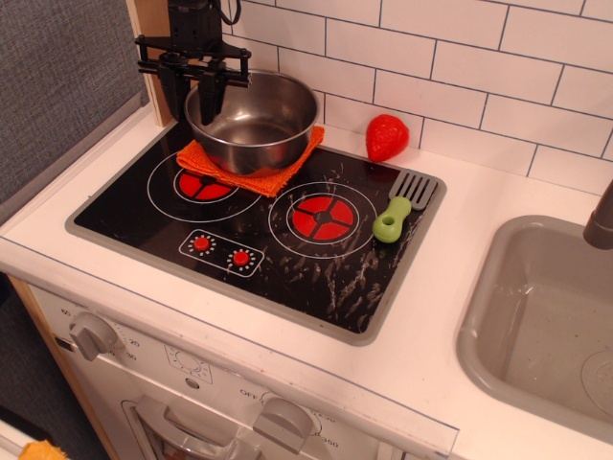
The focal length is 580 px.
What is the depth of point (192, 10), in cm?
46.3
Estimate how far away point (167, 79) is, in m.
0.501
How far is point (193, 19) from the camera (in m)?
0.467
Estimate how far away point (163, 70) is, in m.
0.497
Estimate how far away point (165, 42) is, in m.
0.498
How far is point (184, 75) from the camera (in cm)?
50.5
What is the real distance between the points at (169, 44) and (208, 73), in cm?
4.3
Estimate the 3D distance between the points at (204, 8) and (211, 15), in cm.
1.6
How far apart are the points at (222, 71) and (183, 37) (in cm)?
4.2
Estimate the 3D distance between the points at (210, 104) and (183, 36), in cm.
6.0
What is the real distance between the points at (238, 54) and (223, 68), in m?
0.024
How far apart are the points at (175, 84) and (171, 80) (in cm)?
0.6
